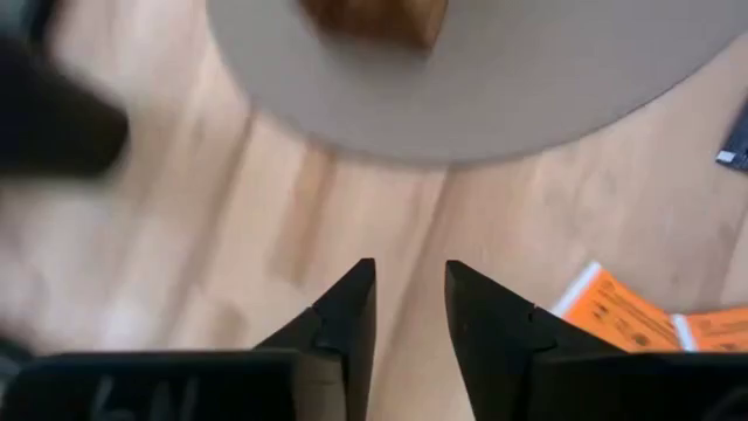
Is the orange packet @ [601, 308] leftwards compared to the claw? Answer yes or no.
no
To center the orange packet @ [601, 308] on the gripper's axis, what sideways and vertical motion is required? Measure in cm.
9.9 cm to the right, 5.0 cm down
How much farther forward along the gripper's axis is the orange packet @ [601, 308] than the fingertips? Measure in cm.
about 6.0 cm
